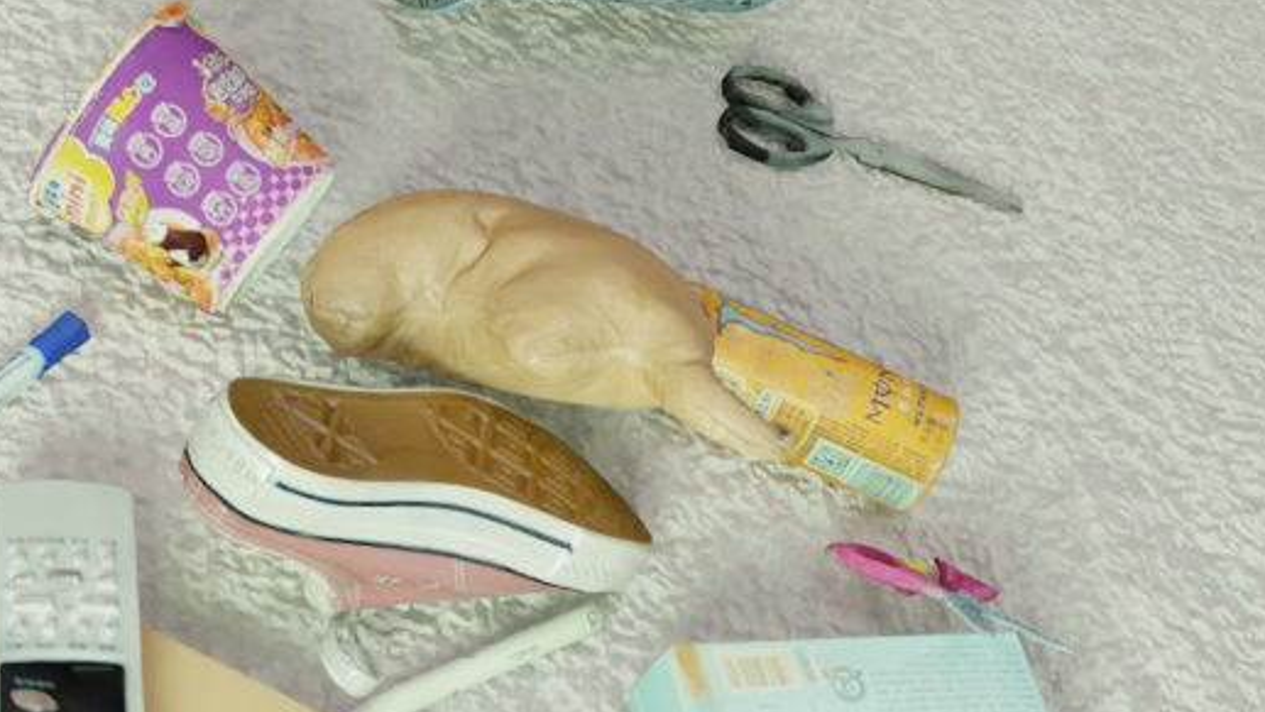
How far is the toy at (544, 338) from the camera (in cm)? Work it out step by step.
Edges: (300, 301), (775, 426)
True size across the line of sight ≈ 20.6 cm
Size in pixels = sqrt((775 - 300)^2 + (426 - 301)^2) = 491 px
Focal length ≈ 2250 px
Depth = focal length * true size / size in pixels = 2250 * 20.6 / 491 = 94.4 cm
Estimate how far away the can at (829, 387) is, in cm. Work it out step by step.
Edges: (713, 354), (946, 459)
True size across the line of sight ≈ 11.7 cm
Size in pixels = sqrt((946 - 713)^2 + (459 - 354)^2) = 256 px
Depth = focal length * true size / size in pixels = 2250 * 11.7 / 256 = 102.8 cm
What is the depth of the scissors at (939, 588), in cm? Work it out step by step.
Edges: (834, 542), (1070, 650)
True size across the line of sight ≈ 11.2 cm
Size in pixels = sqrt((1070 - 834)^2 + (650 - 542)^2) = 260 px
Depth = focal length * true size / size in pixels = 2250 * 11.2 / 260 = 96.9 cm
